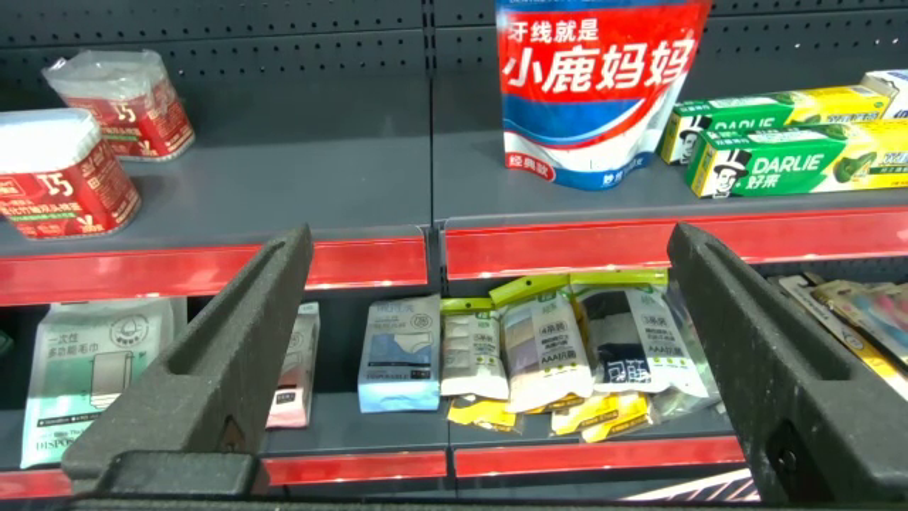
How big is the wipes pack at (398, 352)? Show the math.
True size ≈ 18.0 cm
Endpoints: (398, 411), (399, 300)
Size in the image = √((399 − 398)² + (411 − 300)²) = 111 px
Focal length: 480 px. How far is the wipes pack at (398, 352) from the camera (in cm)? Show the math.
Distance = focal length × true size ÷ size in the image = 480 × 18.0 ÷ 111 = 77.8 cm
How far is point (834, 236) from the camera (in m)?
0.38
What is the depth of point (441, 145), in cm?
46.0
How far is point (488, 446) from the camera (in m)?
0.67
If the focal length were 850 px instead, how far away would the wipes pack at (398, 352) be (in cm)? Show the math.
Distance = focal length × true size ÷ size in the image = 850 × 18.0 ÷ 111 = 137.8 cm
